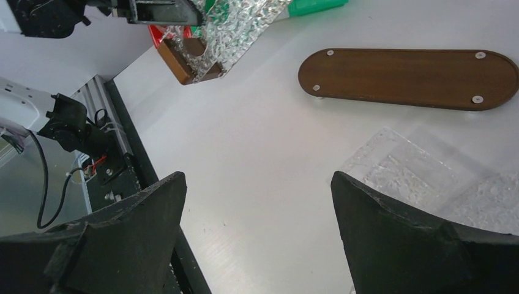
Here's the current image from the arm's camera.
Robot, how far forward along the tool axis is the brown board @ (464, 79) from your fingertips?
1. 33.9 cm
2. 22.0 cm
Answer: 2
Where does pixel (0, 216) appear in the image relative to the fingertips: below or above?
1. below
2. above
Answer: 1
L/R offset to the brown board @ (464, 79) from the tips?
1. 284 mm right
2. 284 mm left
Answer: 1
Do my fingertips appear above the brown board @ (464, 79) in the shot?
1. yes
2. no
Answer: 2
